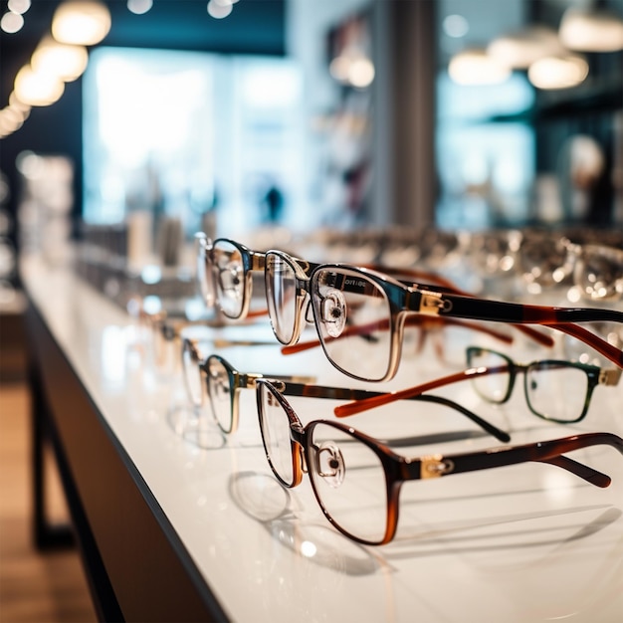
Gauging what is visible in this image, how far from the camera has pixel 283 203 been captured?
822 cm

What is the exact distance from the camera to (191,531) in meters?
0.42

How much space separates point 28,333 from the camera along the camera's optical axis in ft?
8.40

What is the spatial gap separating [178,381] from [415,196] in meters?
4.10

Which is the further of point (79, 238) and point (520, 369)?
point (79, 238)

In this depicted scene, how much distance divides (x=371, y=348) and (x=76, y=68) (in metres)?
3.45

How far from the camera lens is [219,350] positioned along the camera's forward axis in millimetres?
861

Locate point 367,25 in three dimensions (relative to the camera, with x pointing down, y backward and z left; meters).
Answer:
(-1.76, -5.22, -0.35)

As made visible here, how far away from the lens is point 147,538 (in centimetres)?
46

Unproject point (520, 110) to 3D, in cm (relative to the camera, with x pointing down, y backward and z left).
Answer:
(-88, -375, -92)

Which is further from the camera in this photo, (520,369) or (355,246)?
(355,246)

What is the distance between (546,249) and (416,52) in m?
4.04

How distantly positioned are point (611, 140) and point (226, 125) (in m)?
7.39

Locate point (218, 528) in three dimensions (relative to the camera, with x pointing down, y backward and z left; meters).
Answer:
(0.11, -0.42, 0.05)

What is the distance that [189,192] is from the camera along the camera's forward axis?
255cm

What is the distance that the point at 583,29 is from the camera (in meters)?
3.07

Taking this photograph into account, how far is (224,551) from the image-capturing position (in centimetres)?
39

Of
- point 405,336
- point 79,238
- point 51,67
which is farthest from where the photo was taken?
point 79,238

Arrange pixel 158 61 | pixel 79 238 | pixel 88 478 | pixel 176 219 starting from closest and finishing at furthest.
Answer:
pixel 88 478 → pixel 176 219 → pixel 79 238 → pixel 158 61

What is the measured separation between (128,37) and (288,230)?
673 centimetres

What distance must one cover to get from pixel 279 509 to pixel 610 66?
3088 mm

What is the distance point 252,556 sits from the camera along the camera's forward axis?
1.27 feet

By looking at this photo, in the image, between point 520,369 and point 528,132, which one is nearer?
point 520,369
